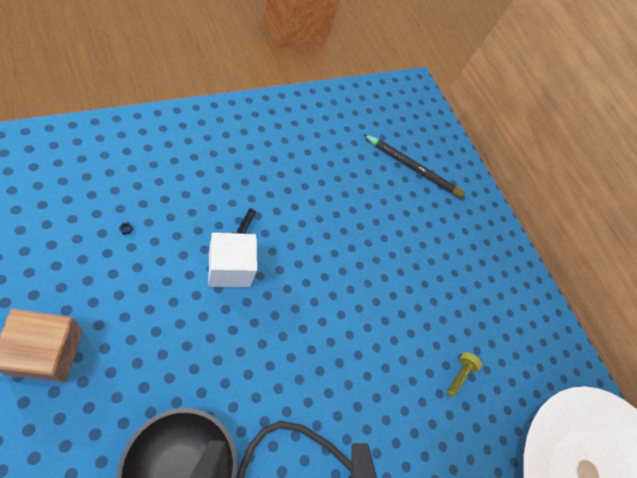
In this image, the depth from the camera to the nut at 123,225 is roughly 15.4 inches.
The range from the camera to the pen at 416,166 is 19.7 inches.
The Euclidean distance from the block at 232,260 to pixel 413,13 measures 74.3 inches.
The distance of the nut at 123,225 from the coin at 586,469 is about 18.4 inches.
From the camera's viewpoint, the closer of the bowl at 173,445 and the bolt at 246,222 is the bowl.
